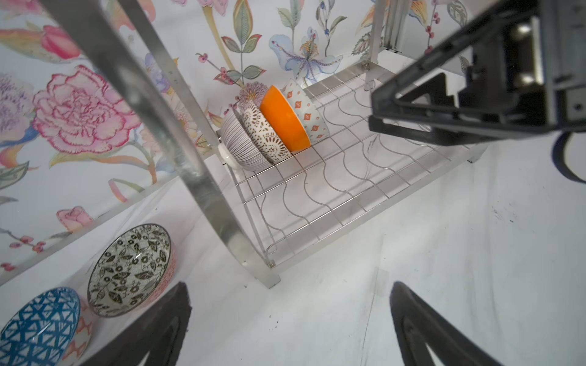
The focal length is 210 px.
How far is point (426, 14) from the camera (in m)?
0.542
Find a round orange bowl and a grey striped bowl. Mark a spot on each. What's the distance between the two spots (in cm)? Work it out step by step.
Round orange bowl: at (283, 119), depth ≈ 31.3 cm
Grey striped bowl: at (236, 142), depth ≈ 30.5 cm
Difference across the image ≈ 7.8 cm
Depth difference = 31.3 - 30.5 = 0.8 cm
Total distance = √(difference across the image² + depth difference²) = √(7.8² + 0.8²) = 7.8 cm
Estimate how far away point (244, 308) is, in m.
0.284
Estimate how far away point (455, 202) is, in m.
0.314
